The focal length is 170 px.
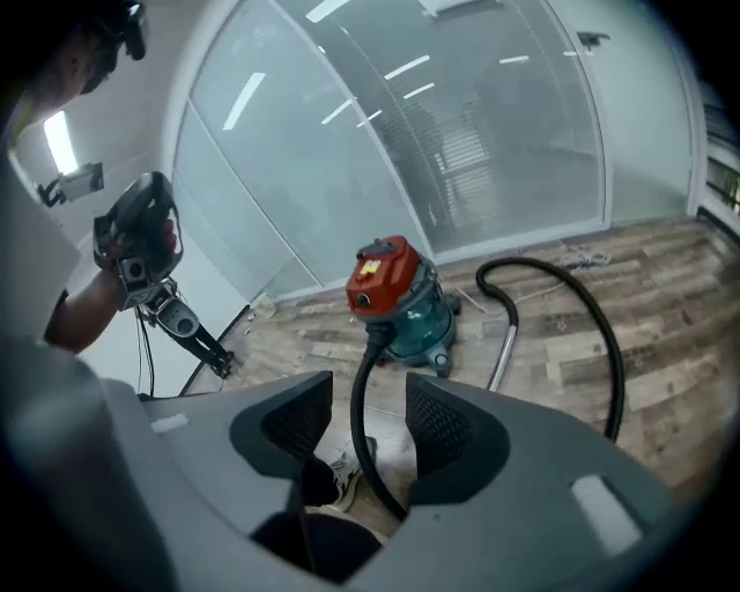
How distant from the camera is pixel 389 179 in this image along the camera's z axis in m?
0.828

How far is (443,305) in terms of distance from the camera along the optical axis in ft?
1.878

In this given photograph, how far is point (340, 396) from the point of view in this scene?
669 millimetres

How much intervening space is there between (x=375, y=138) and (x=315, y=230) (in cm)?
74.4

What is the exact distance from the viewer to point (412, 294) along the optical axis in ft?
1.511

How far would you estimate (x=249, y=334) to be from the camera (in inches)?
69.50

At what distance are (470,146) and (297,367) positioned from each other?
1.458m

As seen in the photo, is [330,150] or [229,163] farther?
[229,163]

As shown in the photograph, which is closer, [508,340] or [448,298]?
[508,340]

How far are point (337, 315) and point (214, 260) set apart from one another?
8.012 ft

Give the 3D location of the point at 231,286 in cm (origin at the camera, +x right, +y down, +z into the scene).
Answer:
(-230.5, -5.7, 245.5)

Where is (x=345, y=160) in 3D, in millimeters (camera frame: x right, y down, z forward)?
(-139, -700, 813)

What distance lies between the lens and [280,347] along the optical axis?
1.218 metres

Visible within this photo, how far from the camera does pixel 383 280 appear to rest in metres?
0.439

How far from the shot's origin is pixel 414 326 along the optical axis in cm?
51.7

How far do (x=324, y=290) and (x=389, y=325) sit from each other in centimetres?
119.7
